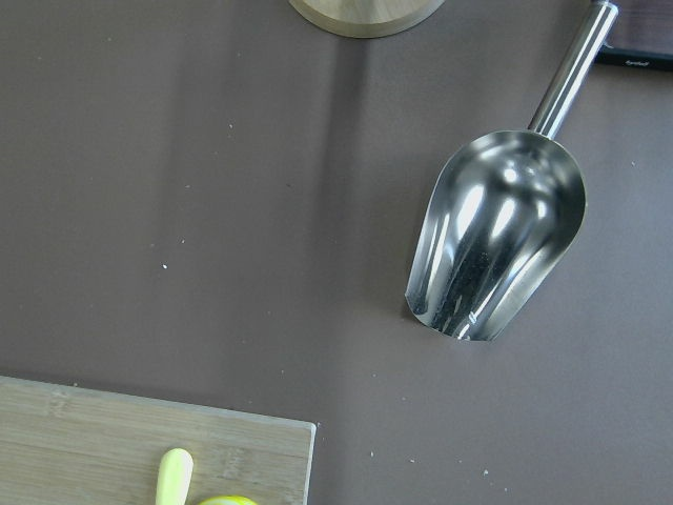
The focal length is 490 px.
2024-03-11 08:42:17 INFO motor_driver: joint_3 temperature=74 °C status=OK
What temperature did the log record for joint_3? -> 74 °C
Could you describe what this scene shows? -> A shiny metal scoop lies on a brownish-grey surface dotted with small pale specks. A wooden board is in the bottom left corner with a pale yellow rounded item and a brighter yellow item on it, both partly cut off. A round wooden object and a dark item with a black edge peek in at the top.
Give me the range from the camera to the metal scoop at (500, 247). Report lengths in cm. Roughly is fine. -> 33
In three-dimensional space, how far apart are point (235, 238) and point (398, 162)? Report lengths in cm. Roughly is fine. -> 14
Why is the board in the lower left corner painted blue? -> It isn't blue; it's light brown wood.
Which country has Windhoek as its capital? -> Namibia
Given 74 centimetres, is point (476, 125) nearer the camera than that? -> Yep
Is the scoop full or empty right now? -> The scoop is empty.
